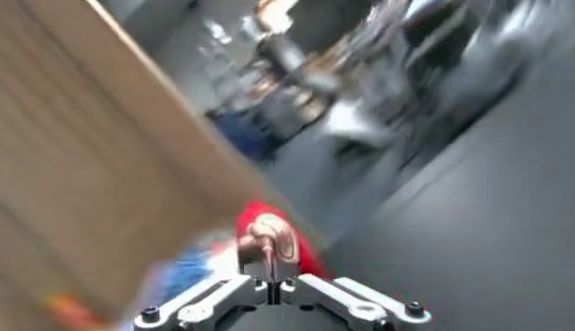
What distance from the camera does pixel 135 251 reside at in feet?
4.479

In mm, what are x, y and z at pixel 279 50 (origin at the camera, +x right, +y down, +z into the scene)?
(-66, -880, 3062)

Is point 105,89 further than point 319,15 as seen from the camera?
No

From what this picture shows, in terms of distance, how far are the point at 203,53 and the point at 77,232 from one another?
7001mm

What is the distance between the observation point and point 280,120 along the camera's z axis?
254.13 inches

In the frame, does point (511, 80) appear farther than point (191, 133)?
Yes

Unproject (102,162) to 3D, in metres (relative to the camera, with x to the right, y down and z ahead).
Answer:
(-0.636, -0.010, 1.311)

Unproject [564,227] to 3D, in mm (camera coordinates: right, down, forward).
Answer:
(237, 54, 358)

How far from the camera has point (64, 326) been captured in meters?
1.586

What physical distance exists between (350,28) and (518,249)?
1.959 meters

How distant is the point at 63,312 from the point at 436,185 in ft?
3.727

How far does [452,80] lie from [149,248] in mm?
2899

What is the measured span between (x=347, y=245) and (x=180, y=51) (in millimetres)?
7948

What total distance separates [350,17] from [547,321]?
2.042 meters

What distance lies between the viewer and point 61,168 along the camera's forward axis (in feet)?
4.100

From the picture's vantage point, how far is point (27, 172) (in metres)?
1.189

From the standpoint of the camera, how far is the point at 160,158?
4.547ft

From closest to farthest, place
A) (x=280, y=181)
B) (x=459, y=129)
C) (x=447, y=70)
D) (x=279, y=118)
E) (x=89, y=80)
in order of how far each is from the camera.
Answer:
(x=89, y=80) → (x=459, y=129) → (x=447, y=70) → (x=280, y=181) → (x=279, y=118)

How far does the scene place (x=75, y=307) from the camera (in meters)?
1.159

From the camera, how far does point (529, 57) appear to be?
100.95 inches

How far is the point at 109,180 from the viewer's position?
132.9cm

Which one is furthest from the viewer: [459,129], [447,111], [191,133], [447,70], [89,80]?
[447,70]

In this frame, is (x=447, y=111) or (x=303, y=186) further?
(x=303, y=186)
